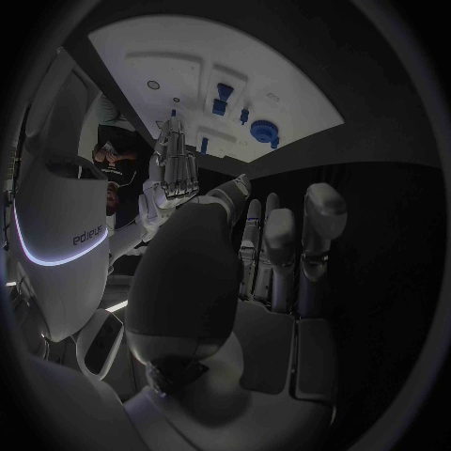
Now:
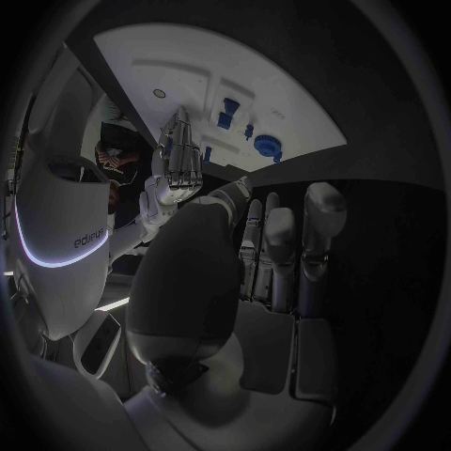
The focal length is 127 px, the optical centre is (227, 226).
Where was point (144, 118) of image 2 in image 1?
[139, 113]
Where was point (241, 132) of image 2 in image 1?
[237, 118]
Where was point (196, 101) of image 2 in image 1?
[190, 89]
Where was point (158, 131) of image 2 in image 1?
[153, 124]
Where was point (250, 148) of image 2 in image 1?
[246, 136]
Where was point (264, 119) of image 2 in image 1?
[259, 103]
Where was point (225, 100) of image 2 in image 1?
[219, 85]
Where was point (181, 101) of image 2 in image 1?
[175, 90]
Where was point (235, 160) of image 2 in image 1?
[232, 150]
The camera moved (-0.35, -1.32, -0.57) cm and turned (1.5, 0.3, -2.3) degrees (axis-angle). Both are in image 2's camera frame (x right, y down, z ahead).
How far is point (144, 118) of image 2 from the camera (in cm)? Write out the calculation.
Match in image 1: (139, 113)
Lens distortion: too large to triangulate
Depth by eye ~ 23.8 cm
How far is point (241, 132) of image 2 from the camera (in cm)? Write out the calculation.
Match in image 1: (237, 118)
Lens distortion: too large to triangulate
Depth by eye ~ 24.4 cm
